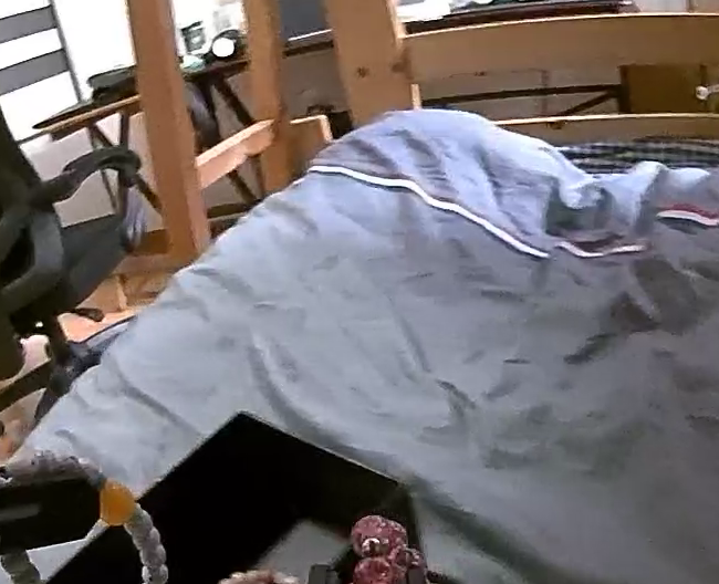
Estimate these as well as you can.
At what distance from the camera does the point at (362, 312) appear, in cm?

I'd say 50.4cm.

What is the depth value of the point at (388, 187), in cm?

Looks like 62.8cm.

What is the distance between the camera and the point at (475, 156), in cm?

Maybe 67.7cm.

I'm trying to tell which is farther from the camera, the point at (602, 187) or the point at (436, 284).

The point at (602, 187), by depth.

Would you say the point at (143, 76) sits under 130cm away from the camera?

Yes

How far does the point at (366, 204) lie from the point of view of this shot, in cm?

Its depth is about 60.7cm.

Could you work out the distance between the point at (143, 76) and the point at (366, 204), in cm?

The distance is about 32.9cm.

